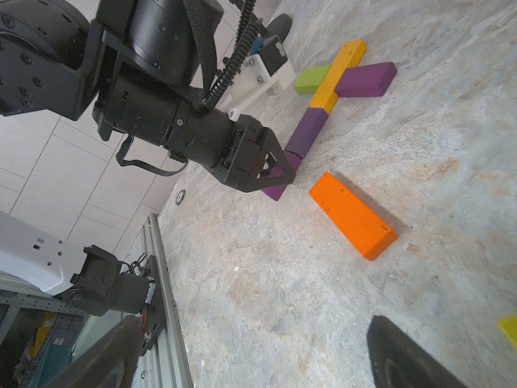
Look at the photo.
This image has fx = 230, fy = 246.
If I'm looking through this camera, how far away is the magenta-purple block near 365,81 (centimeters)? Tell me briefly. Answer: The magenta-purple block near 365,81 sits about 25.5 centimeters away.
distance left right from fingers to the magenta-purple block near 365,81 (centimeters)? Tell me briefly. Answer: For the magenta-purple block near 365,81: 11.9 centimeters to the right.
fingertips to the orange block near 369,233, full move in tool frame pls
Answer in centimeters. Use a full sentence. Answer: You'd move 9.0 centimeters to the right, 2.2 centimeters down and 8.9 centimeters forward.
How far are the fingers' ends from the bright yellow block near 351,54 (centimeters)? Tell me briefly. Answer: Close to 31.3 centimeters.
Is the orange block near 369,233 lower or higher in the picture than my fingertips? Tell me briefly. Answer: The orange block near 369,233 is higher in the picture.
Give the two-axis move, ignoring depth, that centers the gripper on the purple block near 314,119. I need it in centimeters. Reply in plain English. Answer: Needs 7.3 centimeters to the right and 3.2 centimeters up to point at the purple block near 314,119.
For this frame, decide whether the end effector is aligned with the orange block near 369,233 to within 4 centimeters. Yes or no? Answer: No
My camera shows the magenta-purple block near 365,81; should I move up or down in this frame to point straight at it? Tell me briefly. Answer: Up, in the image.
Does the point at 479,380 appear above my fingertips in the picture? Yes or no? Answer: No.
